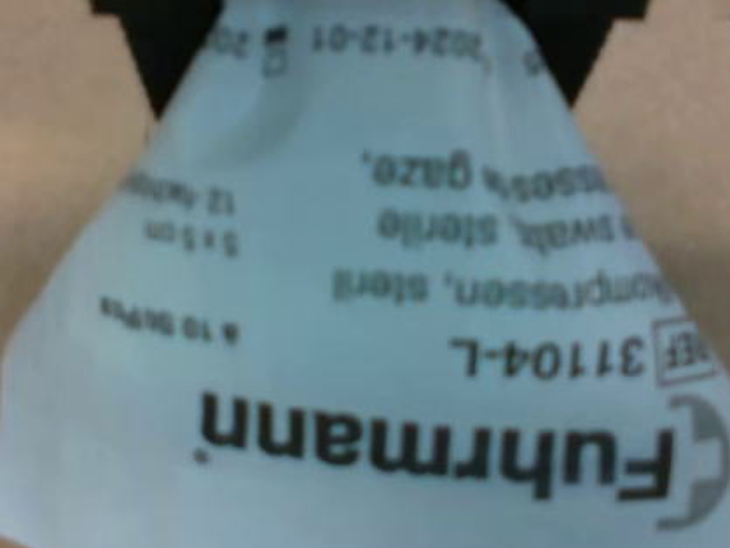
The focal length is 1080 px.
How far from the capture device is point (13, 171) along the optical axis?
129 mm

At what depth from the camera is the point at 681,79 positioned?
0.14 metres

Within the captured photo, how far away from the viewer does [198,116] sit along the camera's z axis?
0.299 feet

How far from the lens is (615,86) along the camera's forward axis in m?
0.14

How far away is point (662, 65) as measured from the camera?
0.455 ft

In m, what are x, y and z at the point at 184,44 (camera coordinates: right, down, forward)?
(-0.016, -0.021, 0.098)

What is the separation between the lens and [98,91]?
13.5 cm

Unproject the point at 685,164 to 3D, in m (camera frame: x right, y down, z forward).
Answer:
(0.038, -0.013, 0.132)

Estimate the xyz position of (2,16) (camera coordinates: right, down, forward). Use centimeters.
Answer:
(-4.8, -3.4, 14.1)

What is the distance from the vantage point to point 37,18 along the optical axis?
0.14 meters

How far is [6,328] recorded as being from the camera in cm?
11.9

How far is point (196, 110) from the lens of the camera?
0.09 metres

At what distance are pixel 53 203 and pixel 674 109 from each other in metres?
0.08
